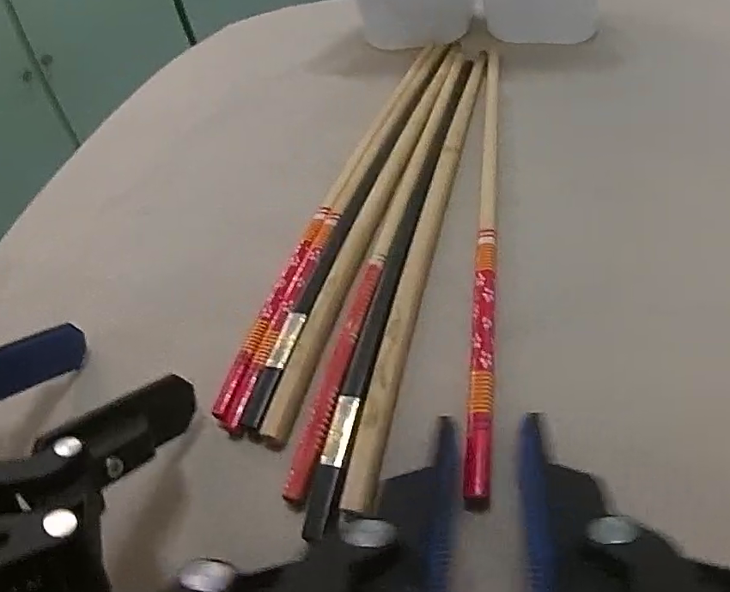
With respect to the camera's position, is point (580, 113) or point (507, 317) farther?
point (580, 113)

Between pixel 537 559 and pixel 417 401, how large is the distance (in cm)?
6.5

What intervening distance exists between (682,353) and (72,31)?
1.443 meters

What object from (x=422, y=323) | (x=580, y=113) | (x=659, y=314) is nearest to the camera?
(x=659, y=314)

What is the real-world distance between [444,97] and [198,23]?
1385mm

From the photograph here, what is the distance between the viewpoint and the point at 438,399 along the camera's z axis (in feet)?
0.442

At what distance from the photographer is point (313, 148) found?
237mm

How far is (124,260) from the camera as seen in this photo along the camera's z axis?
0.737 feet

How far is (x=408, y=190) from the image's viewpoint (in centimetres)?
19.1

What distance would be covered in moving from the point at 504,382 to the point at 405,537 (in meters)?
0.061

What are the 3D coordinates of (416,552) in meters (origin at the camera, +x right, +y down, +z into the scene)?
(0.007, 0.041, 0.078)

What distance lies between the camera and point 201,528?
12.9cm

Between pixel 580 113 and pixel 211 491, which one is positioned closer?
pixel 211 491

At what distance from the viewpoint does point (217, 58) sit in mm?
386

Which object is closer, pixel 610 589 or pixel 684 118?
pixel 610 589

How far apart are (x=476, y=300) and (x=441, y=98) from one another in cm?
12.5

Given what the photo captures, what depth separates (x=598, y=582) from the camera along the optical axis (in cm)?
6.5

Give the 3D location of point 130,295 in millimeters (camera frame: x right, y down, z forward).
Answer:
(-99, 0, 206)

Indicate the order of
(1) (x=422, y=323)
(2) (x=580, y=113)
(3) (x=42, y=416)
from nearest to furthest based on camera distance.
(1) (x=422, y=323) < (3) (x=42, y=416) < (2) (x=580, y=113)

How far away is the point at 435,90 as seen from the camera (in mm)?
239

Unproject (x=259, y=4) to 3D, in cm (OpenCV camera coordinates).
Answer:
(-36.4, -86.9, 141.6)

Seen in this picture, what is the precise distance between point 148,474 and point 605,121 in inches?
8.44

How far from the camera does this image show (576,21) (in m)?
0.241
